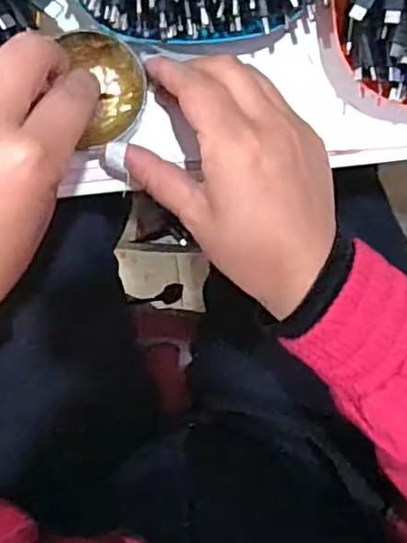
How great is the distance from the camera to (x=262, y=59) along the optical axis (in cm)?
36.3

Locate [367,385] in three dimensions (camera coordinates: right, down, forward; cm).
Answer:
(7.6, 5.0, 33.0)

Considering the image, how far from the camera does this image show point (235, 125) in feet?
0.979

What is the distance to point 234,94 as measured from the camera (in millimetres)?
313

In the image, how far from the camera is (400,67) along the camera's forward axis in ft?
1.056

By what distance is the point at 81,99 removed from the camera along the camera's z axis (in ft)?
0.880

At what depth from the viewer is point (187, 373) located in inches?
22.33

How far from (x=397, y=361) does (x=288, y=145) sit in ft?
0.361

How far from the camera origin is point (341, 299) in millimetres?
318

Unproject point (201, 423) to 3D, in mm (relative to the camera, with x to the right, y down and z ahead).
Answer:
(-2, 100, 486)

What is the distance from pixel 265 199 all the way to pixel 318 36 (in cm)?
12.5

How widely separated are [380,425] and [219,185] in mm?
138

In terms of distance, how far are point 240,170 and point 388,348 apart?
0.107 metres

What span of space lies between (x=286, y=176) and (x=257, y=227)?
0.027 meters

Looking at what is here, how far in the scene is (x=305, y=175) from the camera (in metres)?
0.315

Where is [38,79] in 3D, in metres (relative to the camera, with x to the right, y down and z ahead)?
(-0.067, -0.078, 0.259)

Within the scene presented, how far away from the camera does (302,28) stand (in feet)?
1.189
